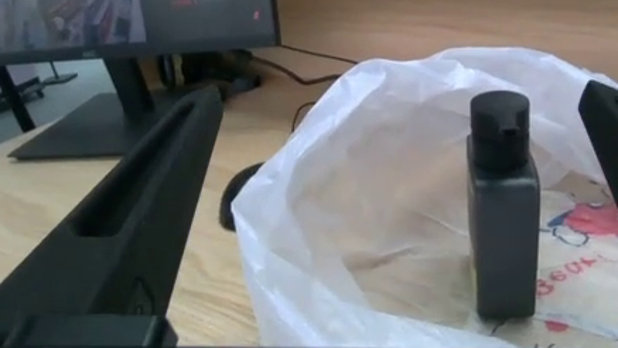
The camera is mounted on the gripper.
Horizontal centring requires the black bottle to move toward the left.
Taking the black bottle as reference, the bag seen at x=351, y=204 appears on the left side in the photo.
